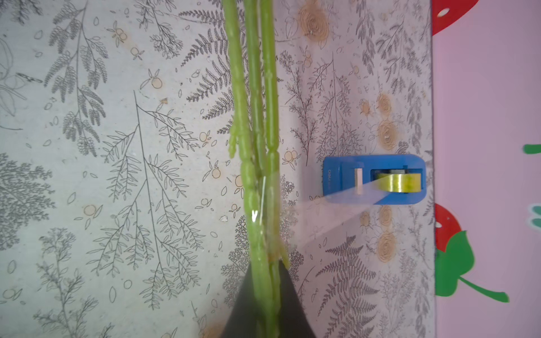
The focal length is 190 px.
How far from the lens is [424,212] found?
0.30 m

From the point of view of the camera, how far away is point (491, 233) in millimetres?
282

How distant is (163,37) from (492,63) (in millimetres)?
449

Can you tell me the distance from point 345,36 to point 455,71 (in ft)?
0.77

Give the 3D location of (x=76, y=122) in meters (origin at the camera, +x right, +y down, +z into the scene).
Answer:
(-0.145, -0.031, 0.143)

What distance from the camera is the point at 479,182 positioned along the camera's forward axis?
0.29m

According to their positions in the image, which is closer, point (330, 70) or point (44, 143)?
point (44, 143)

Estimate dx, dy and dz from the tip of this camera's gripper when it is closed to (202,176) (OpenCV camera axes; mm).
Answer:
(-62, -41, 82)

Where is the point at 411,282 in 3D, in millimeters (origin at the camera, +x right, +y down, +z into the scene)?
(219, 165, 288)

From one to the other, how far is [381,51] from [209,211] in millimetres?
308

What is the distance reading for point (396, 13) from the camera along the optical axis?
0.945 feet

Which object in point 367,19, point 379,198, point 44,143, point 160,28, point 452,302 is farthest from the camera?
point 452,302

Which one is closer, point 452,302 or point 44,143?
point 44,143

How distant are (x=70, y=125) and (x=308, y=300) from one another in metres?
0.27

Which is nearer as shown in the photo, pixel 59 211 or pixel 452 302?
pixel 59 211

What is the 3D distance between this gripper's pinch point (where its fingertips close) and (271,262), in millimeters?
16

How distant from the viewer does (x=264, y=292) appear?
0.08 metres

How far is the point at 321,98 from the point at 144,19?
18.9 centimetres

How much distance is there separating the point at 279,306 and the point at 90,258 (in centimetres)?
15.8

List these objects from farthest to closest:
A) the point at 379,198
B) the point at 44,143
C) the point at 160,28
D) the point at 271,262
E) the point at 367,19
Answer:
1. the point at 367,19
2. the point at 379,198
3. the point at 160,28
4. the point at 44,143
5. the point at 271,262

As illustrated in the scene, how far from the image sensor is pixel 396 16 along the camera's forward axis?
288 millimetres

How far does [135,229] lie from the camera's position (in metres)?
0.16

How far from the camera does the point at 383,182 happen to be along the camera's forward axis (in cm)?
20.6

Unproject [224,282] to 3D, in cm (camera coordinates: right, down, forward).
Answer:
(-4.1, 10.5, 18.2)

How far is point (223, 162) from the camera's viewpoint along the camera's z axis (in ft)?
0.60

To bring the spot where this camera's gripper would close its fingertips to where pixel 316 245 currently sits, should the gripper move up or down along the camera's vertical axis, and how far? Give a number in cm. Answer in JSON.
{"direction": "down", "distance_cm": 3.7}

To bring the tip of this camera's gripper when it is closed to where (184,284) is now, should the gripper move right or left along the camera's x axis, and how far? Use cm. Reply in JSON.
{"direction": "left", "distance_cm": 7.5}
